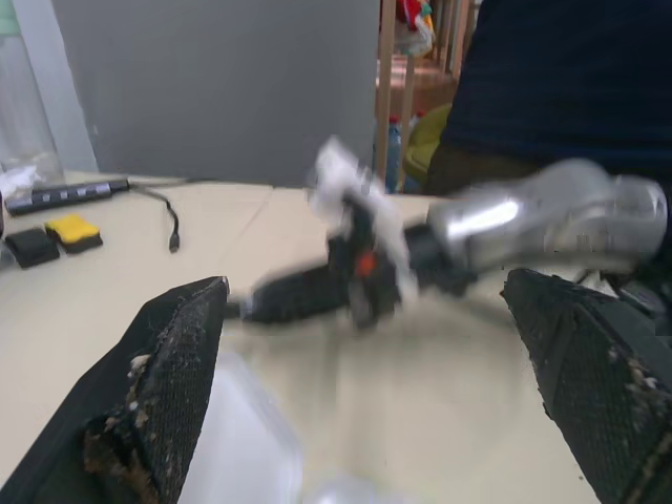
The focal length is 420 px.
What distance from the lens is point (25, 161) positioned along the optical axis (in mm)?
551

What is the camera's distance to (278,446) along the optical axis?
20.4cm

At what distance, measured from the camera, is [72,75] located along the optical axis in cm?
70.2

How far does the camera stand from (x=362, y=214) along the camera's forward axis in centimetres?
22.4

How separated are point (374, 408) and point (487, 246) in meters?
0.122

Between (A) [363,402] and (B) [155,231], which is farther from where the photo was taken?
(B) [155,231]

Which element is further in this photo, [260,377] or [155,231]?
[155,231]

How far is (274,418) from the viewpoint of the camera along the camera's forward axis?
0.252 metres

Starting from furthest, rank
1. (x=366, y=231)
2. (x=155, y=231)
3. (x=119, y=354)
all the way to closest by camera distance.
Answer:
1. (x=155, y=231)
2. (x=366, y=231)
3. (x=119, y=354)

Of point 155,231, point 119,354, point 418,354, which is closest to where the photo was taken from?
point 119,354

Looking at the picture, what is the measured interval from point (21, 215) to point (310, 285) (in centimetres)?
45.1

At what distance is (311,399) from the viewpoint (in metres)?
0.264

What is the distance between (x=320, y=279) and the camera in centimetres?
26.4

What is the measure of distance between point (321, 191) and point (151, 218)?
361 mm

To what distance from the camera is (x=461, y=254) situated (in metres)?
0.244

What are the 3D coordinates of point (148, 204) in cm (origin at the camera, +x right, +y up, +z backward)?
(-24.5, 6.4, -53.6)

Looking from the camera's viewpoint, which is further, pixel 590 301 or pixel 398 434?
pixel 398 434

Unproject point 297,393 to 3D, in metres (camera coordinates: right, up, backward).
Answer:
(-0.025, -0.091, -0.268)

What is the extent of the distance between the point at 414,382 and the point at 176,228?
31.6 cm

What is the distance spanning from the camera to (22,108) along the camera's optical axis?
52.8cm

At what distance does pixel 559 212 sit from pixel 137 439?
246mm

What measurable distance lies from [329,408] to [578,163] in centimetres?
21.7

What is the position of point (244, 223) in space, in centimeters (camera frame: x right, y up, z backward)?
(-10.9, 3.6, -48.7)
